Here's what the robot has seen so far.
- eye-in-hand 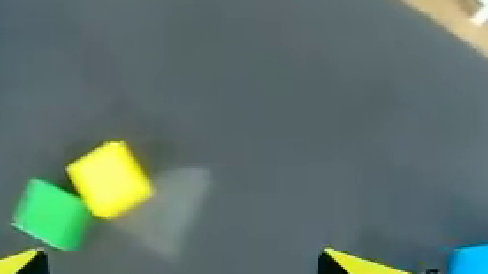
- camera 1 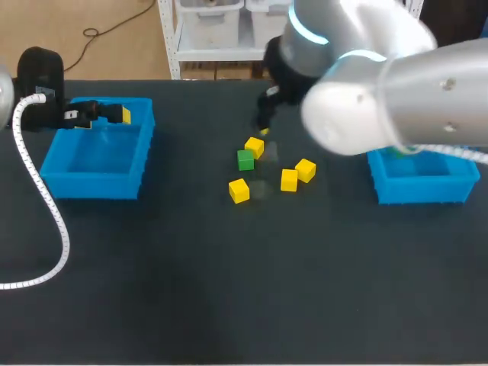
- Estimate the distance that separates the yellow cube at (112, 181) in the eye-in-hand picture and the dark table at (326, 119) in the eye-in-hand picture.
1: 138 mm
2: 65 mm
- 1
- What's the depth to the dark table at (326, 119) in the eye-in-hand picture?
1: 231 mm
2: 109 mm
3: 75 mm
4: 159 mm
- 1
